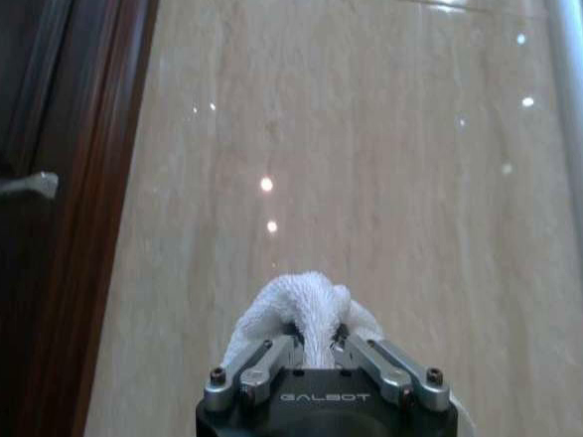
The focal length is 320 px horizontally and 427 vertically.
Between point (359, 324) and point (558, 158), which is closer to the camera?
point (359, 324)

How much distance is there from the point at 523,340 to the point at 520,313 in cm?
1.8

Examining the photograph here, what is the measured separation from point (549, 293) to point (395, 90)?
0.208m

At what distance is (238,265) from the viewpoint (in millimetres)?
291

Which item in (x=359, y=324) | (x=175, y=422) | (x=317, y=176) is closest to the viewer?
(x=359, y=324)

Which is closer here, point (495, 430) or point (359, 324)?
point (359, 324)

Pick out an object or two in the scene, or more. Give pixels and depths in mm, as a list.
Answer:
- towel (305, 302): 186 mm

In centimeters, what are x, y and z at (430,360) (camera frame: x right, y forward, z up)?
(11.9, 27.3, -9.1)

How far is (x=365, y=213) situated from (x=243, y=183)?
0.119 metres

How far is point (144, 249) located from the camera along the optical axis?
29.2 cm

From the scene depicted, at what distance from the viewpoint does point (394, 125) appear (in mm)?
336

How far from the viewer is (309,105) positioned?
0.339m

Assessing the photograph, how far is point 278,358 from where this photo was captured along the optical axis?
0.150m

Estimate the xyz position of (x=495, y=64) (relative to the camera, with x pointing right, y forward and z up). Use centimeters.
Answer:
(23.1, 36.2, 13.1)

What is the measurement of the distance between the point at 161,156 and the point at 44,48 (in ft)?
0.913

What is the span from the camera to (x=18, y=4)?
46.8 centimetres

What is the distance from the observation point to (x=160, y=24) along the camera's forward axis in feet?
1.194

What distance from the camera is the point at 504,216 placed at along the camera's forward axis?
1.021ft
